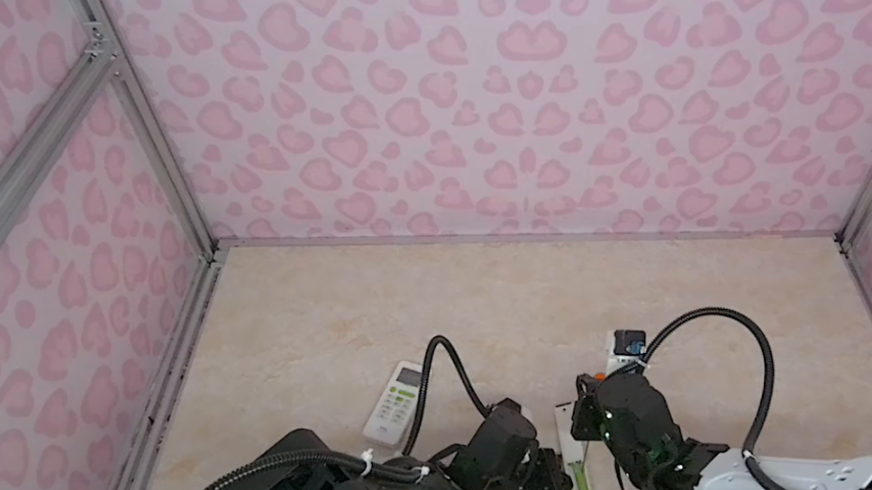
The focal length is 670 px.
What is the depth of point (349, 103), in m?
1.048
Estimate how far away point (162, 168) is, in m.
1.097
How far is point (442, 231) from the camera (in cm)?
125.4
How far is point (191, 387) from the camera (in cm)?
104.3
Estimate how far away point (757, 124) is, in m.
1.090
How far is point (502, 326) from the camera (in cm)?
111.1
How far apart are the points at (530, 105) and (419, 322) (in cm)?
39.1
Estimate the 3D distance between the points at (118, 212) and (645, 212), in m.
0.866
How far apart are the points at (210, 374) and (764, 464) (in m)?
0.818
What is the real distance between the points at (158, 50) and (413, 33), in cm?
36.8
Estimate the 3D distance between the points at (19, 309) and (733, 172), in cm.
106.5
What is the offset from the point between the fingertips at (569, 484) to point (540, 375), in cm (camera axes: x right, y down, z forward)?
-3.1, -13.1, 14.0
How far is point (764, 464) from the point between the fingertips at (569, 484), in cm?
34.9
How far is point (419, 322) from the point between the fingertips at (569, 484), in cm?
37.3
